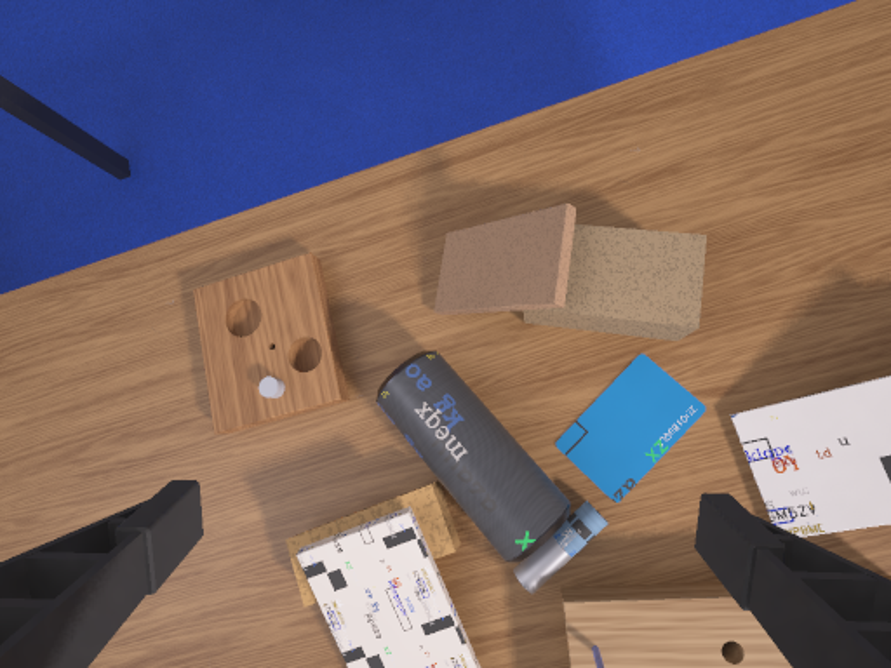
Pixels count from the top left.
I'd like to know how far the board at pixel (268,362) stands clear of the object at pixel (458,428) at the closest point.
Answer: around 1.2 inches
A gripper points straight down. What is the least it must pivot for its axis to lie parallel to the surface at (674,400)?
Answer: around 90°
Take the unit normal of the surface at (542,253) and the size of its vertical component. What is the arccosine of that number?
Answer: around 38°
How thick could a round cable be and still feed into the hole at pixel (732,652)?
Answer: around 0.5 inches
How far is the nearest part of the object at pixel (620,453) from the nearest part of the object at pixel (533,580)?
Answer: around 0.4 inches
